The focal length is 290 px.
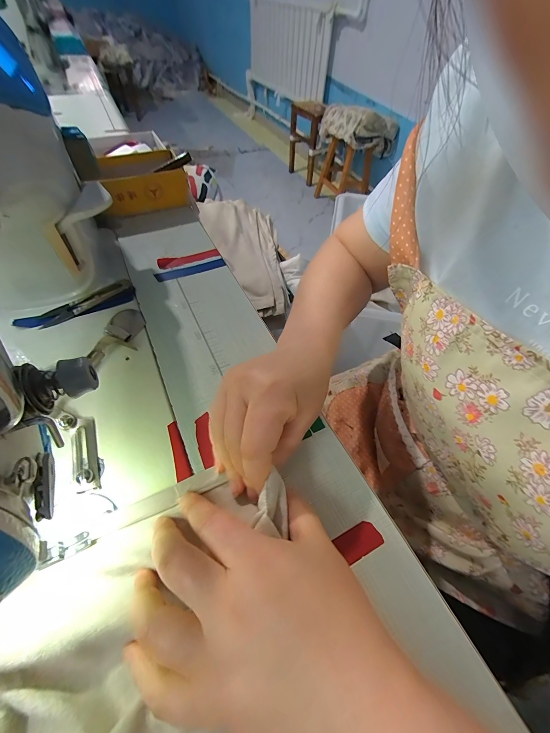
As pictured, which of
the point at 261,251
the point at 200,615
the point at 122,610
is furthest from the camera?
the point at 261,251

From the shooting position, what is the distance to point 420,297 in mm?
246

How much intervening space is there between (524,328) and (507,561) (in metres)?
0.212

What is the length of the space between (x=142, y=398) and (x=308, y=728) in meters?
0.238

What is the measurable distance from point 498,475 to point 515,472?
13mm

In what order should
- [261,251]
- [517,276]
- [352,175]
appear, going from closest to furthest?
[517,276] < [261,251] < [352,175]

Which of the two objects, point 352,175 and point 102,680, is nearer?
point 102,680

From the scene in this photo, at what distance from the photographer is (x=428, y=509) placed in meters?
0.316

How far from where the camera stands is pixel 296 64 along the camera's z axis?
2.020 metres

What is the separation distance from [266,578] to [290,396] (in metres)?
0.099

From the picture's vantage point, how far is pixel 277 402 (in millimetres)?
185

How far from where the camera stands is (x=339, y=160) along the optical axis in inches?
86.01

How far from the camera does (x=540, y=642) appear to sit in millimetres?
265

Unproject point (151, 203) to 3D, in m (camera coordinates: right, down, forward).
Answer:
(-0.187, -0.246, 0.438)

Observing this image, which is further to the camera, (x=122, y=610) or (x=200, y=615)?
(x=122, y=610)

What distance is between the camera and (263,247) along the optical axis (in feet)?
2.457

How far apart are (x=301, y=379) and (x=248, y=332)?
0.133 m

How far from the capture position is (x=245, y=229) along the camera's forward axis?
771mm

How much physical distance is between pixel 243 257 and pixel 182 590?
67.2 cm

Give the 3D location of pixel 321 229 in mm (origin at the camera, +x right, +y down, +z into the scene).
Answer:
(303, -886, 1875)

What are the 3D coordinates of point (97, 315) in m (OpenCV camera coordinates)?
(-0.198, -0.057, 0.324)

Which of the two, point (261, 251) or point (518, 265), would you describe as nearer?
point (518, 265)

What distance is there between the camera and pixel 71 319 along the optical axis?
319 mm
